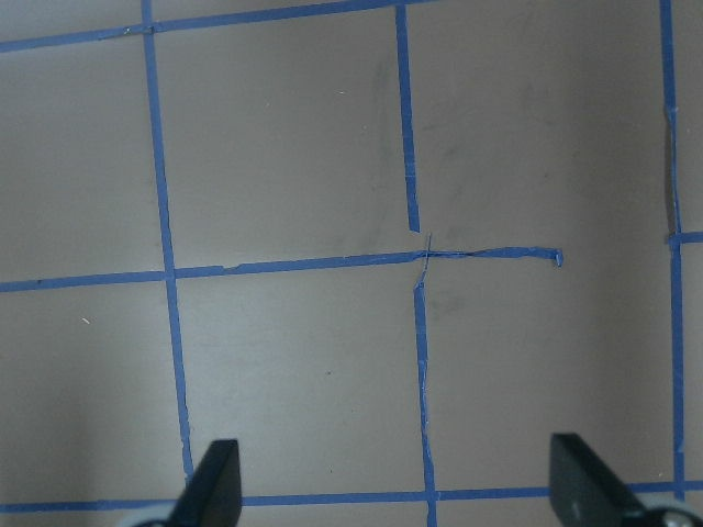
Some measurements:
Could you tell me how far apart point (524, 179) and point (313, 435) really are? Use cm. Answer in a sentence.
The straight-line distance between point (524, 179) and point (313, 435) is 32 cm.
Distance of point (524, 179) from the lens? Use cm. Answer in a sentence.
From the viewpoint of this photo, point (524, 179) is 47 cm away.
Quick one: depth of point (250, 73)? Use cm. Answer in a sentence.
Point (250, 73) lies at roughly 49 cm from the camera.
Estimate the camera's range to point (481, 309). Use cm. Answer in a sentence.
Point (481, 309) is at a depth of 49 cm.
